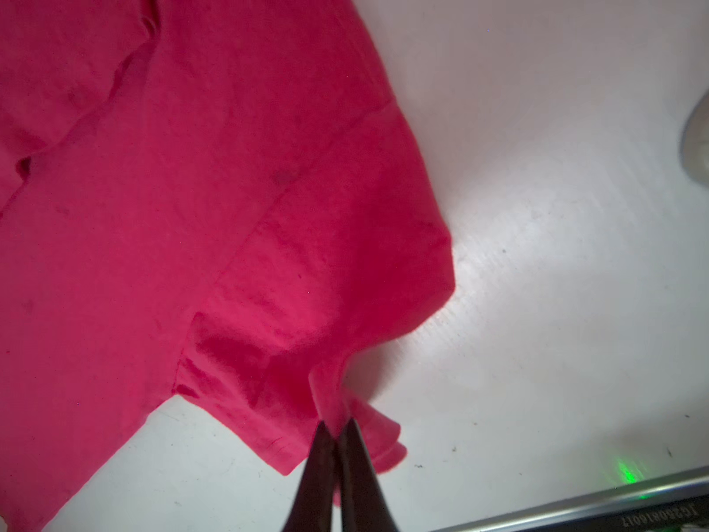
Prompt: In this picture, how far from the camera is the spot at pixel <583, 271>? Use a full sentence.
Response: The spot at pixel <583, 271> has a depth from the camera of 0.131 m.

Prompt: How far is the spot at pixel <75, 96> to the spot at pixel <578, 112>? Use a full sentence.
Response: The 3D distance between the spot at pixel <75, 96> and the spot at pixel <578, 112> comes to 0.214 m.

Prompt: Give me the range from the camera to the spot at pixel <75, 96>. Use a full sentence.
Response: The distance from the camera to the spot at pixel <75, 96> is 0.132 m.

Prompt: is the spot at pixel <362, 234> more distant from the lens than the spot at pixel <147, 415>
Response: No.

